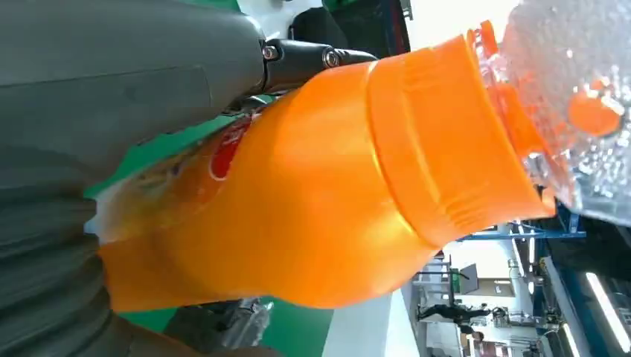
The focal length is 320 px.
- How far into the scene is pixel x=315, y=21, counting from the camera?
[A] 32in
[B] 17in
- [A]
